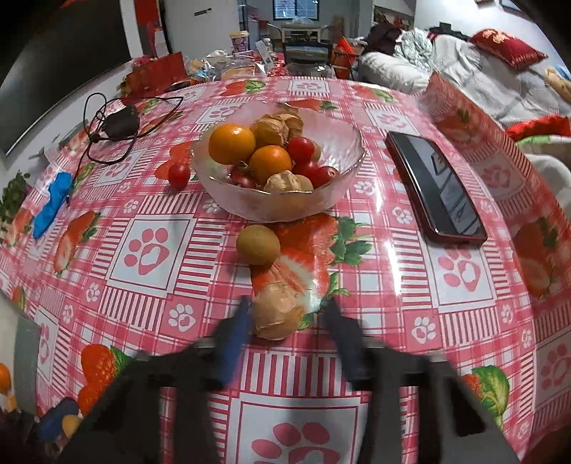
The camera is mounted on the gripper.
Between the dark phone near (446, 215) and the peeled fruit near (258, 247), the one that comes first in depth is the peeled fruit.
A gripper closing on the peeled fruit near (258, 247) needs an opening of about 2.6 cm.
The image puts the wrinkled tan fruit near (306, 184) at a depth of 14.4 cm.
